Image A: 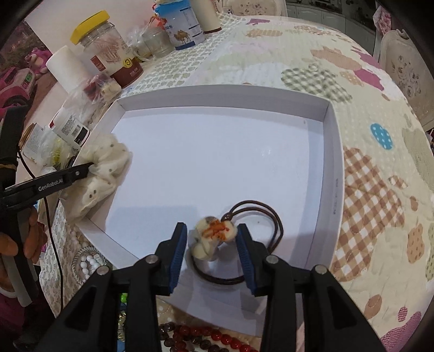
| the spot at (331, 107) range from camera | 12 cm |
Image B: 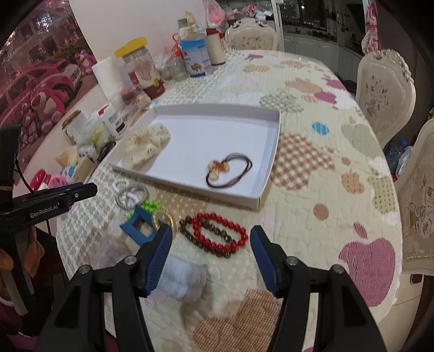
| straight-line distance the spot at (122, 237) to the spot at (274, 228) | 24 cm |
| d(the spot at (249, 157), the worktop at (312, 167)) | 11 cm |
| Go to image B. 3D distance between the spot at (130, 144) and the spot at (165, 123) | 11 cm |
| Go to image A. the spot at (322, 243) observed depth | 9 cm |
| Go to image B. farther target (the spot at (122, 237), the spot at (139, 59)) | The spot at (139, 59) |
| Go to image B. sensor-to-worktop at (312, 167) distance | 24 cm |
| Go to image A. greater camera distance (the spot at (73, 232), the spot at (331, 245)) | The spot at (73, 232) |
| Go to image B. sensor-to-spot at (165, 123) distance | 40 cm |
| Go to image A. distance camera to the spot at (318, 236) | 10 cm |
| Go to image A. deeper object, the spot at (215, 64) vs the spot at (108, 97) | The spot at (108, 97) |
